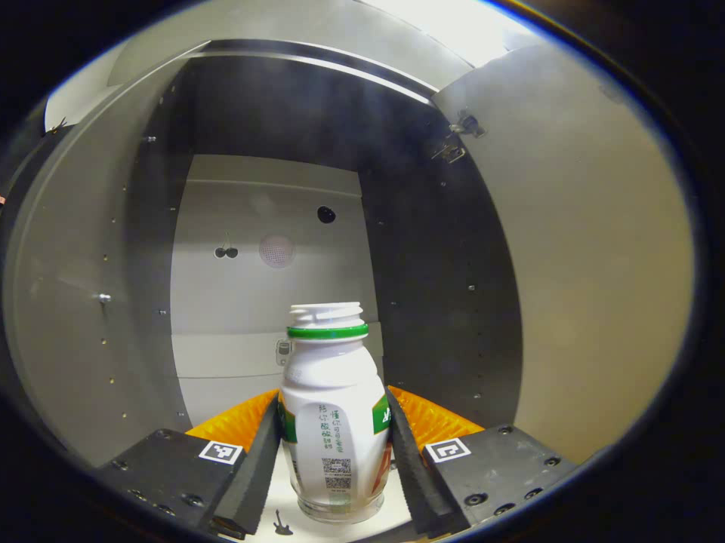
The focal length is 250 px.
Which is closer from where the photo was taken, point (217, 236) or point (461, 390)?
point (461, 390)

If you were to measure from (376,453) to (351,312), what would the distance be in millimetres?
83

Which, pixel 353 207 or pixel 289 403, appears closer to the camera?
pixel 289 403

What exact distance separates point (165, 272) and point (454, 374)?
16.53 inches

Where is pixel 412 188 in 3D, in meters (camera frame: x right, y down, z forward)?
(0.086, -0.155, 0.373)

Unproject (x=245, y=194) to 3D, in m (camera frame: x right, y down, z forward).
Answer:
(-0.201, -0.157, 0.369)

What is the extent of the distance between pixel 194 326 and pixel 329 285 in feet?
0.76

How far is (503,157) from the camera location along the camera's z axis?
21.7 centimetres

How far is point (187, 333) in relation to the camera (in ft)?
0.86

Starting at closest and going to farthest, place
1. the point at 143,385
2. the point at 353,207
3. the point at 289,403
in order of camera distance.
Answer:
1. the point at 289,403
2. the point at 143,385
3. the point at 353,207

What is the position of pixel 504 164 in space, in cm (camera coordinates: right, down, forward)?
(16.8, -13.8, 21.8)

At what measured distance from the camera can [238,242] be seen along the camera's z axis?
342mm

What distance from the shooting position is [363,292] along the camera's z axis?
44.3 cm

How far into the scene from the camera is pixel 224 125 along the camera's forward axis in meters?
0.28

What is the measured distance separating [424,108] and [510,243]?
26.0cm

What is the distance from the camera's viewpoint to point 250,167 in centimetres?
38.7

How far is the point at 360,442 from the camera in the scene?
8.3cm

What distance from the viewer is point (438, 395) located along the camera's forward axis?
0.31 meters

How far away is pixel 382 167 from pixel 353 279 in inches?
10.23

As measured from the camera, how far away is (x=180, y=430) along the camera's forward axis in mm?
165

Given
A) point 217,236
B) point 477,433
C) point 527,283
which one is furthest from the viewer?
point 217,236

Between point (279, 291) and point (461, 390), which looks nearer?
point (461, 390)

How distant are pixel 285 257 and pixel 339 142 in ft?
0.87
